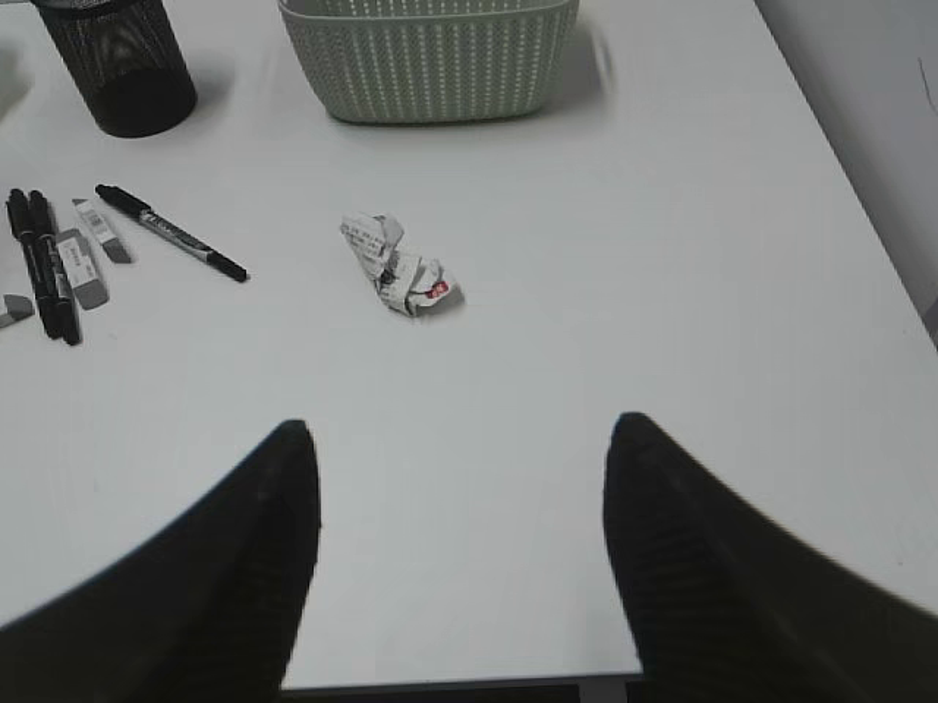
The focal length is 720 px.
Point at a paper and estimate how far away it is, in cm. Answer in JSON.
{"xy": [408, 281], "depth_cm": 41.8}
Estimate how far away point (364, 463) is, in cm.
36.0
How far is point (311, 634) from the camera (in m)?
0.313
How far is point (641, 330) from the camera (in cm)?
40.5
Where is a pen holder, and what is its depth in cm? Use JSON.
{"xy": [119, 47], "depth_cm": 48.0}
